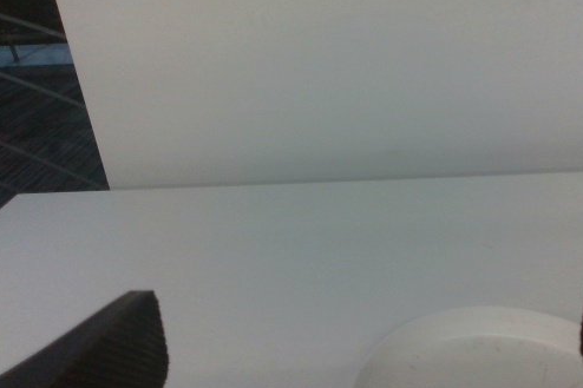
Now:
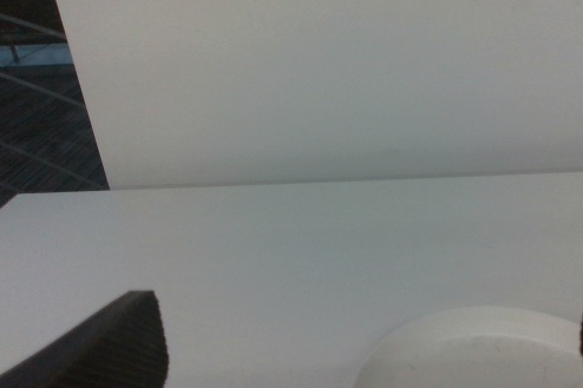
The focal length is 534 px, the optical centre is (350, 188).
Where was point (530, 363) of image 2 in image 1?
[530, 364]
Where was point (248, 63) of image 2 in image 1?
[248, 62]
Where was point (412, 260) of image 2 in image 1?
[412, 259]
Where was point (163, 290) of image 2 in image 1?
[163, 290]
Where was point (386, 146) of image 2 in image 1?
[386, 146]
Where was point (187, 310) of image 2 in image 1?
[186, 310]
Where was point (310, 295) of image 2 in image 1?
[310, 295]
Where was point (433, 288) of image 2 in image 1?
[433, 288]
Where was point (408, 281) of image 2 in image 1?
[409, 281]
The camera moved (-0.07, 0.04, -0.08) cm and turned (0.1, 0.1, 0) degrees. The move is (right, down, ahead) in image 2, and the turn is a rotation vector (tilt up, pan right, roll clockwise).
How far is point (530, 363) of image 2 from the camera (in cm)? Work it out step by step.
Same point in image 1: (530, 364)
Lens distortion: small
Without the rotation = (530, 364) rotated by (-0.1, -0.1, 0) degrees = (529, 365)
Shift in y = 365 - 363 = 2 px, too small to triangulate
Estimated depth ≈ 34.2 cm
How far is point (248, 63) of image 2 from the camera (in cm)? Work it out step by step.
Same point in image 1: (248, 62)
Lens distortion: small
Without the rotation = (248, 62) rotated by (-0.1, -0.1, 0) degrees = (247, 63)
Shift in x = 247 - 248 = -1 px, too small to triangulate
Estimated depth ≈ 56.4 cm
